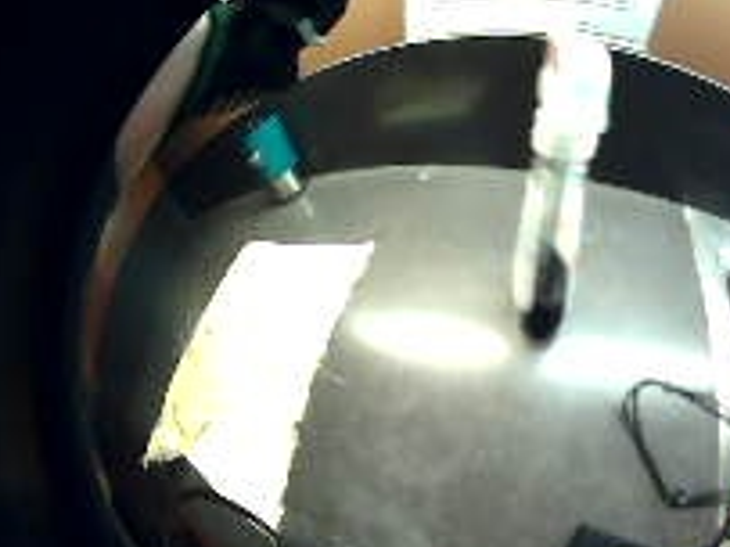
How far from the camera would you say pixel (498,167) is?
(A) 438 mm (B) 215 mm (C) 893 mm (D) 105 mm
(A) 438 mm
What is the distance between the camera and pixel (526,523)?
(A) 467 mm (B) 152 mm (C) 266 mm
(B) 152 mm
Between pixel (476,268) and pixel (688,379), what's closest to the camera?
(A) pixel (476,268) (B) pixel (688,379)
(B) pixel (688,379)
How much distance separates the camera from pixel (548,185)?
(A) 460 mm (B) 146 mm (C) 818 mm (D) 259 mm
(B) 146 mm
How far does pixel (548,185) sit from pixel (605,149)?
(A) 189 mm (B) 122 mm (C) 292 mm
(C) 292 mm
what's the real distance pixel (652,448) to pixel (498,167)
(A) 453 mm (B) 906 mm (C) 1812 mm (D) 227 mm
(A) 453 mm
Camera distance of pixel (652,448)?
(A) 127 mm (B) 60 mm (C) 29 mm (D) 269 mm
(A) 127 mm
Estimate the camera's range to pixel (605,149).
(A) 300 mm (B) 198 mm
(A) 300 mm
